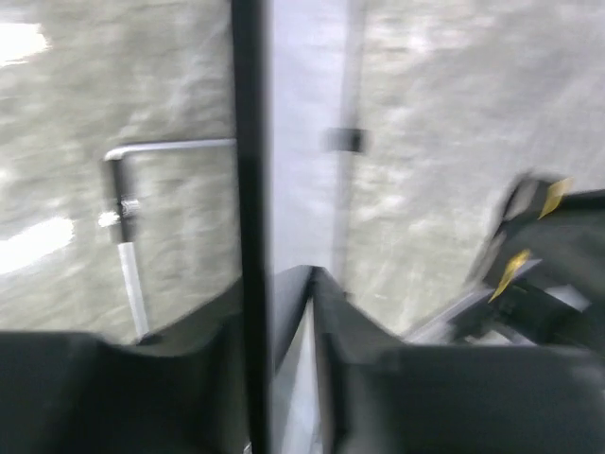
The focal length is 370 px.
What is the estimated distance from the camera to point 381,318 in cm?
39.1

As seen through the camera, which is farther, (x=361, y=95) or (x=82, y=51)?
(x=361, y=95)

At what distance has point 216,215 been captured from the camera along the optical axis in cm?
26.1

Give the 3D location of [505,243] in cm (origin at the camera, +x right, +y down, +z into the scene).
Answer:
(11.0, 0.8, 19.8)

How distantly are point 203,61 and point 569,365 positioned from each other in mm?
233

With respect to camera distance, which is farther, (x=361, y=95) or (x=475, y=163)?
(x=475, y=163)

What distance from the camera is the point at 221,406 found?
0.080 meters

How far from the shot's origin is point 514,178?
401 mm

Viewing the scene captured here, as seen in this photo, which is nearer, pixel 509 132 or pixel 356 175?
pixel 356 175

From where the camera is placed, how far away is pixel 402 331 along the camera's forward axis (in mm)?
417

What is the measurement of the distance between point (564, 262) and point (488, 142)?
8.14 inches

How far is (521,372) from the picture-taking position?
3.1cm

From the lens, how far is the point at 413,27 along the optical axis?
0.273 meters

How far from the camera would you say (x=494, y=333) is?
502 millimetres

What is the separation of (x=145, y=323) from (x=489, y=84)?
35.2cm

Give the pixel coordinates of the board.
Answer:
(308,113)

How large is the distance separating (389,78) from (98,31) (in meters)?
0.196

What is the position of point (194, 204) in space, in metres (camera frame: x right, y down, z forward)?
(-0.072, -0.017, 0.251)
